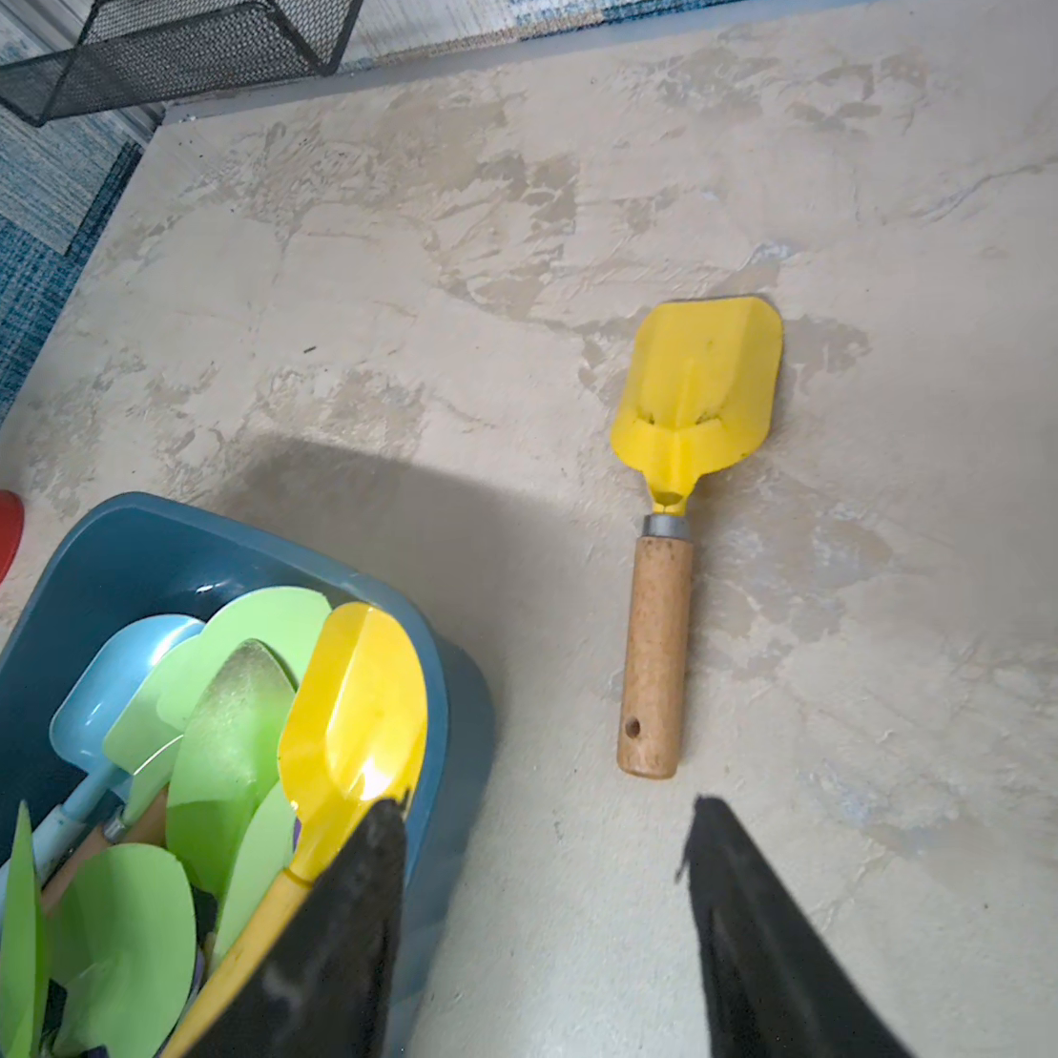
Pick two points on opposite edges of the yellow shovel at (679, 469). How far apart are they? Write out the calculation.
True size ≈ 16.0 cm
Edges: (624, 683), (724, 298)
Apparent size = sqrt((724 - 624)^2 + (683 - 298)^2) = 398 px
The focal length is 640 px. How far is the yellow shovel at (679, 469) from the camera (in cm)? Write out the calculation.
Depth = focal length * true size / apparent size = 640 * 16.0 / 398 = 25.7 cm
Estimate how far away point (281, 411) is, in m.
0.396
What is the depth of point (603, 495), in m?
0.289
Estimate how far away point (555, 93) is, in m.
0.394
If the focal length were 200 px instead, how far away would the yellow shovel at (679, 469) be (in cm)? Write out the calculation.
Depth = focal length * true size / apparent size = 200 * 16.0 / 398 = 8.0 cm
